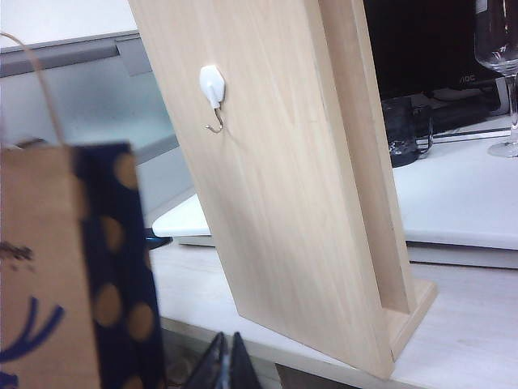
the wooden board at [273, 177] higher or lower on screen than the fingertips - Higher.
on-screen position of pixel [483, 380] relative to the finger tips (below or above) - Below.
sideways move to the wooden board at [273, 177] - Right by 1.3 cm.
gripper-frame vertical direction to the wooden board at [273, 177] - Down.
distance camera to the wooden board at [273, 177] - 31.5 cm.
